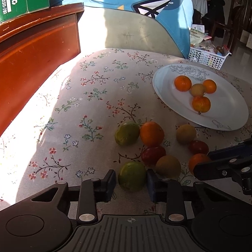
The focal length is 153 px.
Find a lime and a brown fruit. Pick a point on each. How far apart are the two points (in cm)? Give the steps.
Lime: at (132, 175), depth: about 14.5 cm
Brown fruit: at (168, 166), depth: about 15.0 cm
Difference across the image: about 3.7 cm
Depth difference = 15.0 - 14.5 = 0.5 cm
Distance = sqrt(difference across the image^2 + depth difference^2) = sqrt(3.7^2 + 0.5^2) = 3.7 cm
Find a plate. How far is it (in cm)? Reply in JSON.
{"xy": [229, 105], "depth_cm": 25.2}
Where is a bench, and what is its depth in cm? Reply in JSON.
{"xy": [23, 74], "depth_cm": 22.1}
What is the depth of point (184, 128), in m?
0.19
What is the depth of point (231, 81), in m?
0.32
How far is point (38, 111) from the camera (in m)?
0.23
